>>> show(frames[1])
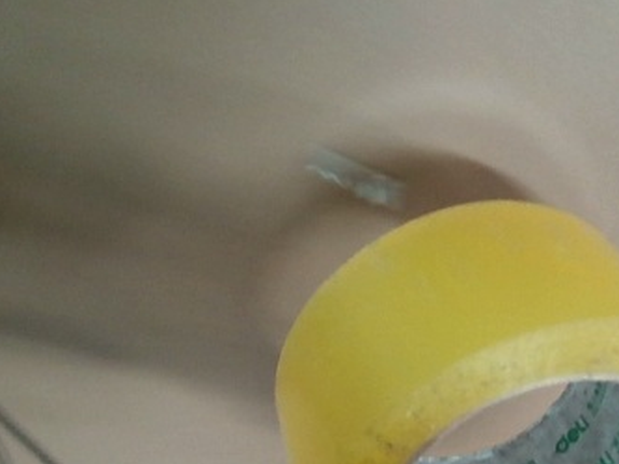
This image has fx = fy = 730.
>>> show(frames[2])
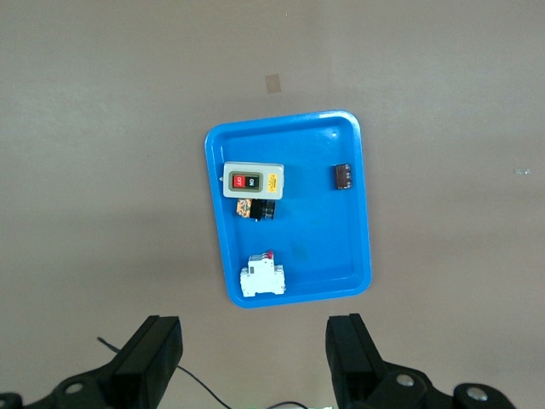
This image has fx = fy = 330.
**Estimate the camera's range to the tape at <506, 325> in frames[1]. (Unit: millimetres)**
130 millimeters

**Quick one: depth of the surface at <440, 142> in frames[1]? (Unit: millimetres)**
217 millimeters

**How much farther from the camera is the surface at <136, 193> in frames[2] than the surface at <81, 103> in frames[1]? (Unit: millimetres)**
392 millimeters

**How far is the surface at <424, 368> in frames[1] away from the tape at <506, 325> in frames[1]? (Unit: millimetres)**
17 millimeters

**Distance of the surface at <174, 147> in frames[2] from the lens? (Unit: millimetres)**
583 millimeters

